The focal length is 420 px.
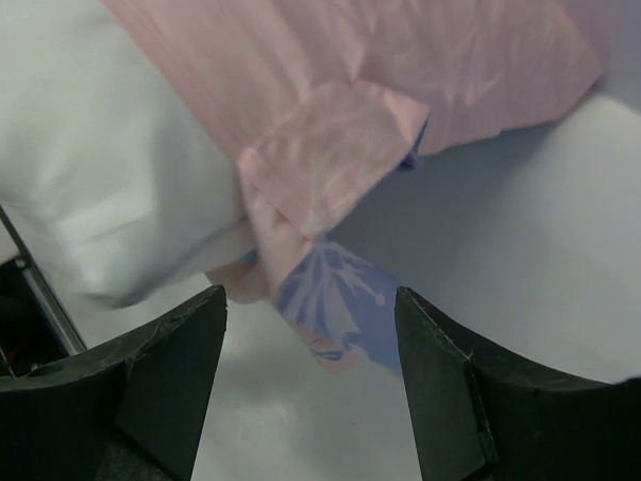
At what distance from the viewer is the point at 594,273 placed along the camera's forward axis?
1.458 feet

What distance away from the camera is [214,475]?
18.30 inches

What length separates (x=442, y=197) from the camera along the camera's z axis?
50.7 centimetres

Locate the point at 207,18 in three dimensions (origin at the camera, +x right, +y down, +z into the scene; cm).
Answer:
(-4.8, -9.5, 18.0)

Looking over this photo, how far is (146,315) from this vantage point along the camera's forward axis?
55.2 centimetres

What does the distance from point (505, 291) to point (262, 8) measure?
1.267ft

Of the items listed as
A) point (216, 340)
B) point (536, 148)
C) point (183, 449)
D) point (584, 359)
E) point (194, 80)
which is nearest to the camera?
point (183, 449)

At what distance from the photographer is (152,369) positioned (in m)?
0.09

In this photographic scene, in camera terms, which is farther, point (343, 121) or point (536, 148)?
point (536, 148)

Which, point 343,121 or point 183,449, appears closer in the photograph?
point 183,449

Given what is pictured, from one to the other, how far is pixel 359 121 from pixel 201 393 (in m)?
0.13

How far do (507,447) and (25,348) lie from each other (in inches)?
26.21

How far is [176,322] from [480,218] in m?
0.45

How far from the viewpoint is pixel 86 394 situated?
65 millimetres

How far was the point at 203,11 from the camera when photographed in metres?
0.18

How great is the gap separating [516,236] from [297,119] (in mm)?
375

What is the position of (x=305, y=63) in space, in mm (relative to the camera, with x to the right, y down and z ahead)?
(-7, -79, 190)

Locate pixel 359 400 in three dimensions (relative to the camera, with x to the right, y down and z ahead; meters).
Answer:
(0.041, 0.173, 0.458)

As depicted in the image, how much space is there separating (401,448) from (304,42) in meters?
0.40

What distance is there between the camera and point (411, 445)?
432 mm

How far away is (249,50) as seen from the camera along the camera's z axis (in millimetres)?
183

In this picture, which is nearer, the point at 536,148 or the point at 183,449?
the point at 183,449

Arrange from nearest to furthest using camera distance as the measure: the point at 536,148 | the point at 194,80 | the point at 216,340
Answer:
the point at 216,340, the point at 194,80, the point at 536,148
